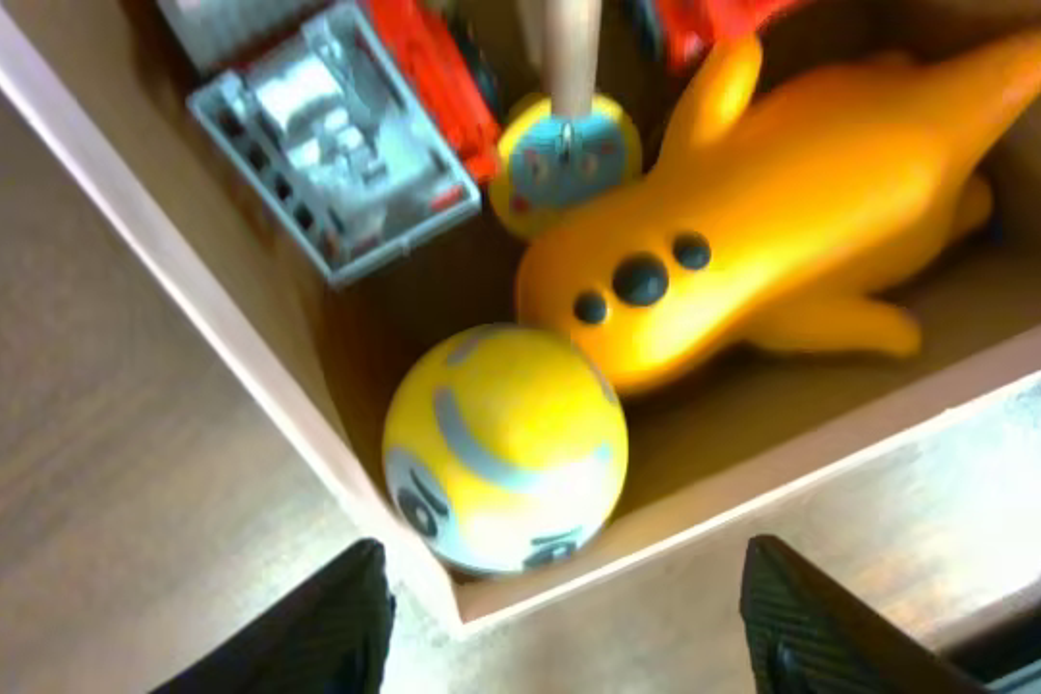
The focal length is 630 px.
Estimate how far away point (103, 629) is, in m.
0.27
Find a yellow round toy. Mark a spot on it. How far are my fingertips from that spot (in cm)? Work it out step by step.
Where the fingertips would meet: pixel (566, 569), depth ≈ 9.5 cm
Yellow round toy: pixel (504, 436), depth ≈ 12.9 cm
Ahead = object depth - fingertip depth = 12.9 - 9.5 = 3.4 cm
Right of the fingertips ≈ -1.3 cm
Down from the fingertips ≈ -1.6 cm
Straight-line distance = √(ahead² + right² + down²) = √(3.4² + (-1.3)² + (-1.6)²) = 4.0 cm
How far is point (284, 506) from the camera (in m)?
0.25
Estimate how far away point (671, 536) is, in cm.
14.6
